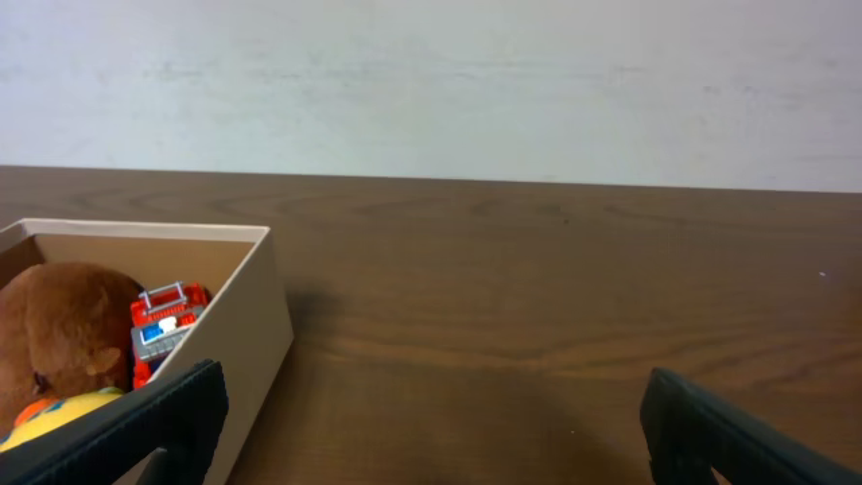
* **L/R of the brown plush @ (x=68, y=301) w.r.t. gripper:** left
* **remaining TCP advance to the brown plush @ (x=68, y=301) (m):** 0.148
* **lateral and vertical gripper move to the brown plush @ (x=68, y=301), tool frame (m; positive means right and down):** [-0.216, 0.070]
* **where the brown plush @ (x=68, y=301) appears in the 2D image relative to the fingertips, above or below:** above
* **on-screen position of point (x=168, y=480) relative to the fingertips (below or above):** below
